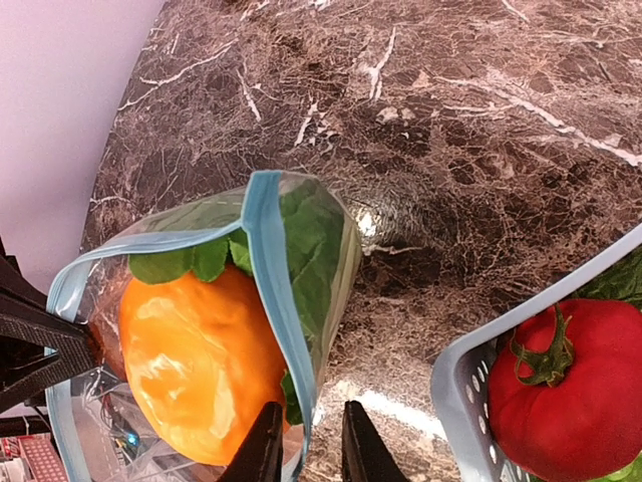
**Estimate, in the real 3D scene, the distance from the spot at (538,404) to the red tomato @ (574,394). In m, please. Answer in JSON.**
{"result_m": 0.014}

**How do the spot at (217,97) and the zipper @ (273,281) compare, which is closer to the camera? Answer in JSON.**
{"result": "zipper @ (273,281)"}

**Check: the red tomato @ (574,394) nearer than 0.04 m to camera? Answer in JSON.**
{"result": false}

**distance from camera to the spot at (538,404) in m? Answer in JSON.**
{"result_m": 0.092}

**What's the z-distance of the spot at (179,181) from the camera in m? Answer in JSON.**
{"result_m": 0.352}

